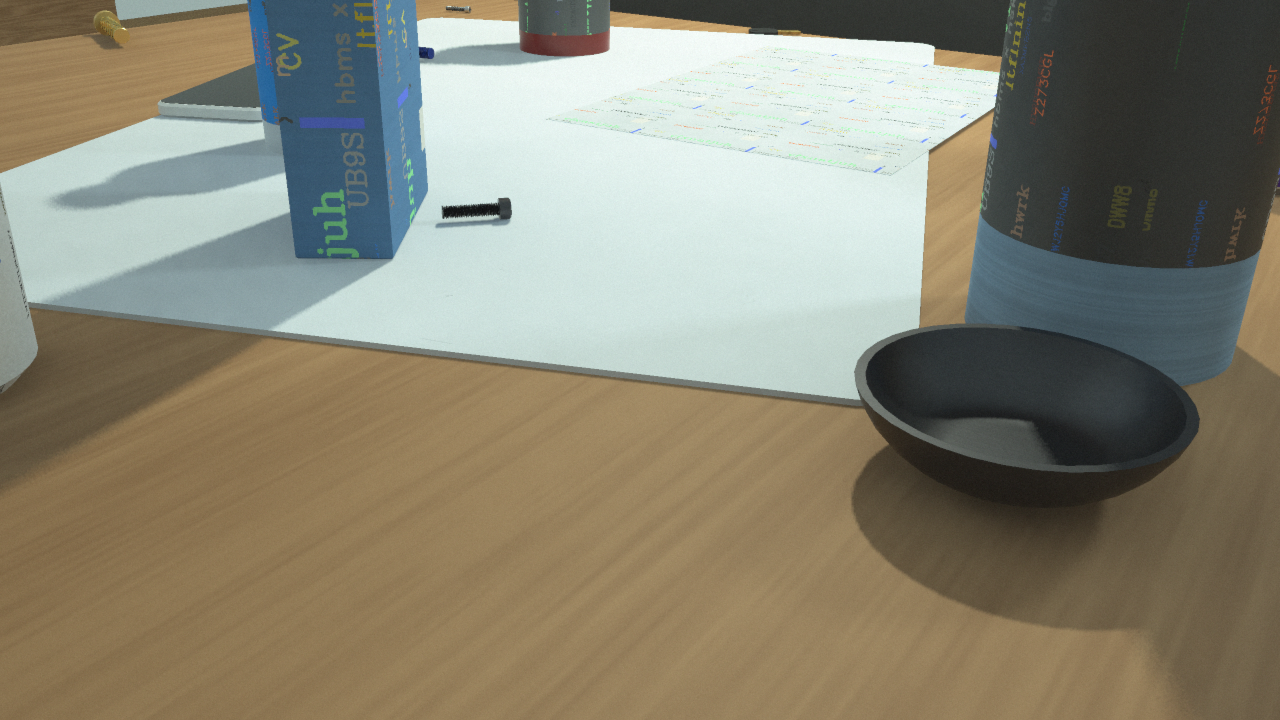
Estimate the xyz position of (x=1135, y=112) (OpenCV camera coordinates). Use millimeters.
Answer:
(141, -71, 327)

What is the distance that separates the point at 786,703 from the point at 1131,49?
0.694 ft

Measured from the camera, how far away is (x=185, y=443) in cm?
32.0

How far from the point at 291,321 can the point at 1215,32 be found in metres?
0.298

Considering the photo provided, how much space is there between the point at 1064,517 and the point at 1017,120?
0.132 m

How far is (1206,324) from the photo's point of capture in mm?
355

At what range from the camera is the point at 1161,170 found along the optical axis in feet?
1.088

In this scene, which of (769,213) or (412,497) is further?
(769,213)

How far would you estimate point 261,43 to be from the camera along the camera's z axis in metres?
0.569

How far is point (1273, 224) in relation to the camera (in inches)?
20.20

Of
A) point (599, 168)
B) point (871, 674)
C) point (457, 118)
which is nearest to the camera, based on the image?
point (871, 674)

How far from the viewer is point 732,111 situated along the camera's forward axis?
27.18 inches

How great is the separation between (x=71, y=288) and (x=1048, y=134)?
34.1 centimetres

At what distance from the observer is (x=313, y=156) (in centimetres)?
43.2

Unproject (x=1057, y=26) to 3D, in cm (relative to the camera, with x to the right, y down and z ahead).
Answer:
(12.2, -9.7, 33.5)

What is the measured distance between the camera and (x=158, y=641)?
0.243 m

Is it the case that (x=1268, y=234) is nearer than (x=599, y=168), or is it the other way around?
(x=1268, y=234)
